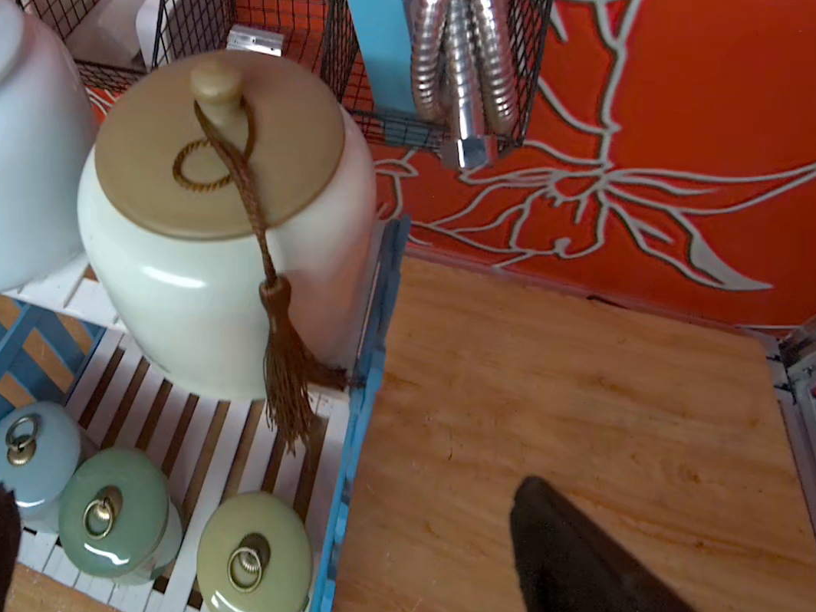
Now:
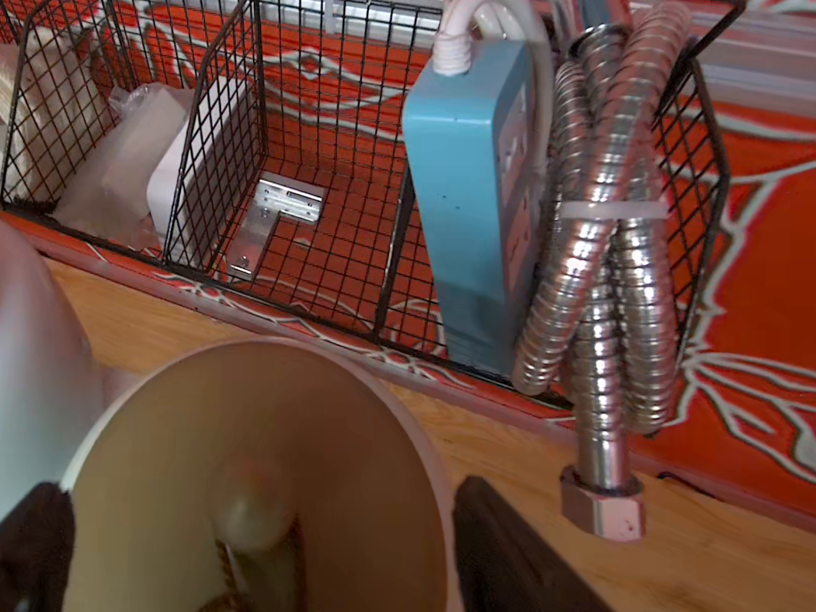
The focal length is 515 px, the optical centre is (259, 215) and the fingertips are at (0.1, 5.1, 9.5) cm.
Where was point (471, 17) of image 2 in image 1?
out of view
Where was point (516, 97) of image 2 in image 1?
out of view
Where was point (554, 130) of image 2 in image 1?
out of view
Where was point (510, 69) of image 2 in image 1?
out of view
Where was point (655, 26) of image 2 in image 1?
out of view
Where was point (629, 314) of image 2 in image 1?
[477, 13]
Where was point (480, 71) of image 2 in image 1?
out of view
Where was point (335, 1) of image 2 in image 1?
out of view
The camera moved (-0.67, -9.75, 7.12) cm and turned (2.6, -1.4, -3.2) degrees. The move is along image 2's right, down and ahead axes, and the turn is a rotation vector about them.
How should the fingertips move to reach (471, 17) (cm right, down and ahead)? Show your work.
Match in image 1: out of view, so can't triangulate
Estimated depth ≈ 18.6 cm
Right of the camera ≈ 7.7 cm
Down from the camera ≈ -6.7 cm
Offset = (right, down, depth) − fingertips = (7.7, -6.7, 18.6) − (0.1, 5.1, 9.5) = (7.6, -11.8, 9.1) cm
Between the fingers? no
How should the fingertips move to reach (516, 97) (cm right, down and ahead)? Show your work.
Match in image 1: out of view, so can't triangulate
Estimated depth ≈ 18.5 cm
Right of the camera ≈ 9.3 cm
Down from the camera ≈ -4.0 cm
Offset = (right, down, depth) − fingertips = (9.3, -4.0, 18.5) − (0.1, 5.1, 9.5) = (9.2, -9.1, 9.0) cm
Between the fingers? no
